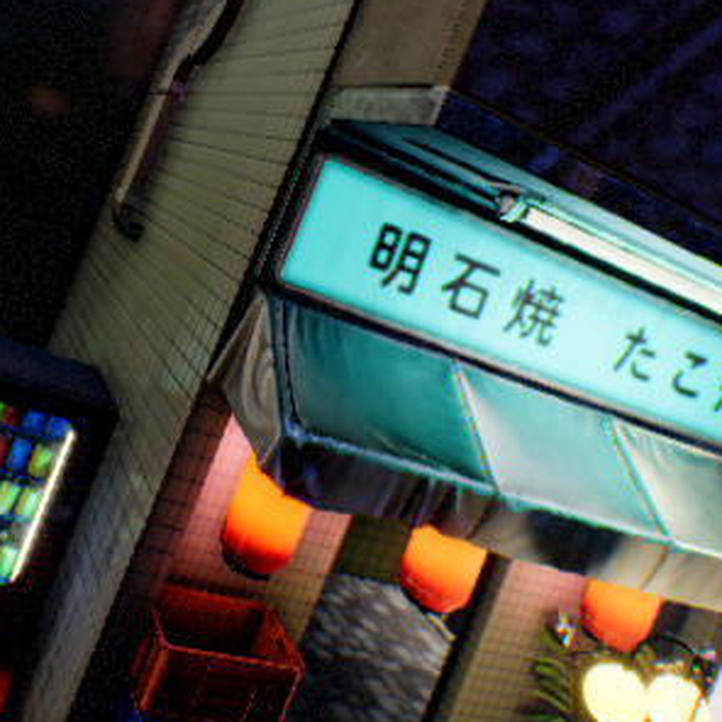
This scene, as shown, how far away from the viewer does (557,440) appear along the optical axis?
514cm

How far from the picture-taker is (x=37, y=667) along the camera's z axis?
5.17m

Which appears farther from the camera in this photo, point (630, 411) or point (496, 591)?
point (496, 591)

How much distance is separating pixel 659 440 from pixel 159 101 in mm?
4413

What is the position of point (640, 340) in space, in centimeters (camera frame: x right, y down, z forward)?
(177, -19, 545)

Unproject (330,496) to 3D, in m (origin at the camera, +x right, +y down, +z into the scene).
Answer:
(-0.17, 0.59, 3.84)

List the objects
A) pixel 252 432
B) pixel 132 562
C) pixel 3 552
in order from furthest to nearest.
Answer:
pixel 3 552, pixel 132 562, pixel 252 432

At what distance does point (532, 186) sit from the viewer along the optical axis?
12.2 feet

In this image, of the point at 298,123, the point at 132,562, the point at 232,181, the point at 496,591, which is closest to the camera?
the point at 298,123

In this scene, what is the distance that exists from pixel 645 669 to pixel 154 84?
6623 millimetres

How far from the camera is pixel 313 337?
4222 millimetres

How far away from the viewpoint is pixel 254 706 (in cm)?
497

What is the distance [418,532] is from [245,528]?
1.31 m

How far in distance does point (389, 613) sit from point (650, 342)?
5224 millimetres

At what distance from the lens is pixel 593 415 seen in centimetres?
542

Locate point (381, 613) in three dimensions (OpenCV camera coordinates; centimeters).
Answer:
(14, 267, 947)

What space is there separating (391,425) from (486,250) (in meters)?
1.19

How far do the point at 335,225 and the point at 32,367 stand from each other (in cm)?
232

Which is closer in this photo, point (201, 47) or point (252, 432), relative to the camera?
point (252, 432)

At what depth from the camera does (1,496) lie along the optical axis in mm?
4921

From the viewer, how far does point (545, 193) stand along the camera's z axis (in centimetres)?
382

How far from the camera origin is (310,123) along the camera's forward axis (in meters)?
4.09

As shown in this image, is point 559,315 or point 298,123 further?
point 559,315
